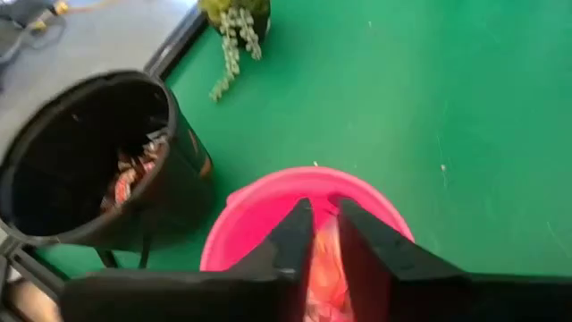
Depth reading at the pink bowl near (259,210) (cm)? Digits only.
22.6
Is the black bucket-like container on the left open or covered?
It is open at the top.
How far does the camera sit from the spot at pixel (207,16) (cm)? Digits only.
43.4
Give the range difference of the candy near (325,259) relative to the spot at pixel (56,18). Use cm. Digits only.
-213.6
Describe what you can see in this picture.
Your dark gripper is over a round pink container with reddish-orange items inside, on a green surface, with a black container of small wrapped items to the left and a trailing plant at the top.
